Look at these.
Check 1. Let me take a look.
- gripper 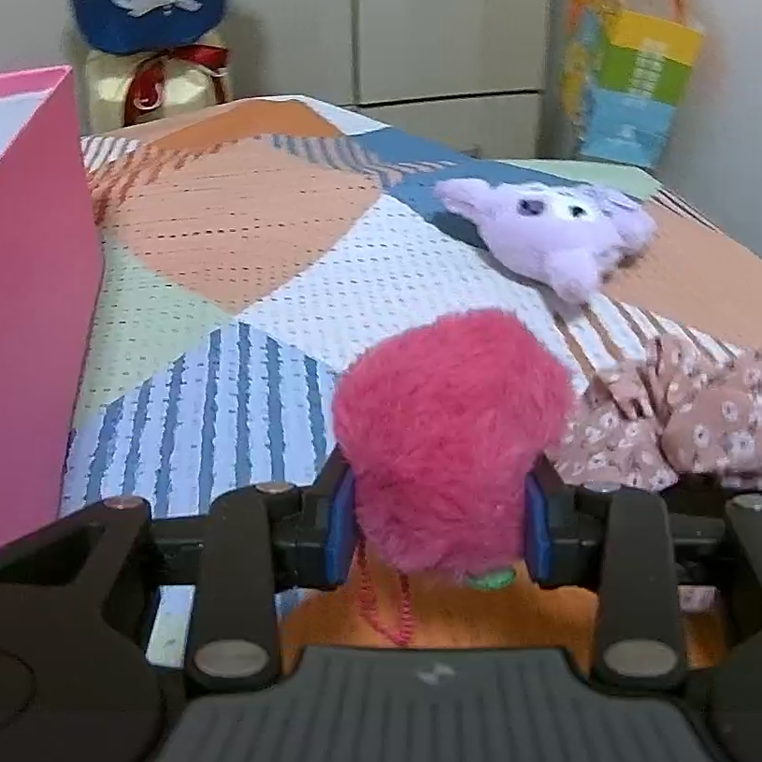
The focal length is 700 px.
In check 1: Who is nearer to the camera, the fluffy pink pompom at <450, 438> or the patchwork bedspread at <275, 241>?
the fluffy pink pompom

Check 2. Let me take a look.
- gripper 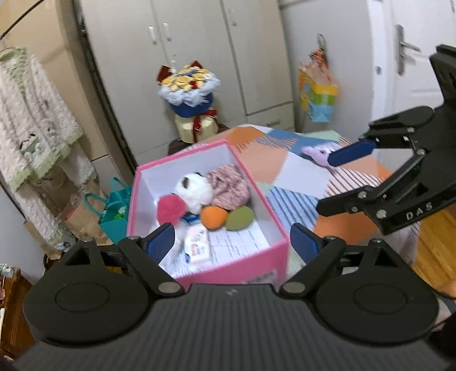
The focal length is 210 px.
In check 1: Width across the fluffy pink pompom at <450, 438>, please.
~4.2cm

